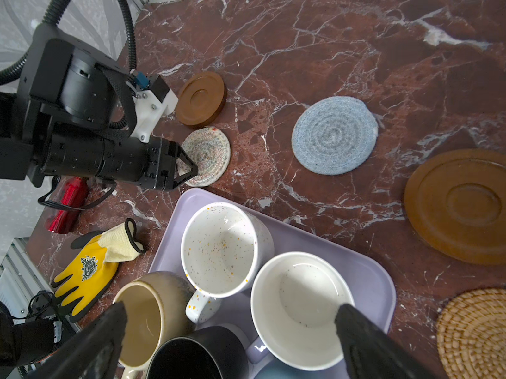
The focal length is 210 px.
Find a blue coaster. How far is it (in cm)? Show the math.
Location: (335, 130)
Endpoints: (311, 106), (357, 166)
Size in pixels = sqrt((357 - 311)^2 + (166 - 106)^2) = 76 px
True size ≈ 10.4 cm
Depth = focal length * true size / size in pixels = 210 * 10.4 / 76 = 28.7 cm
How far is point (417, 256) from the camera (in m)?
0.229
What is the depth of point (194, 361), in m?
0.264
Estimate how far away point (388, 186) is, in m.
0.254
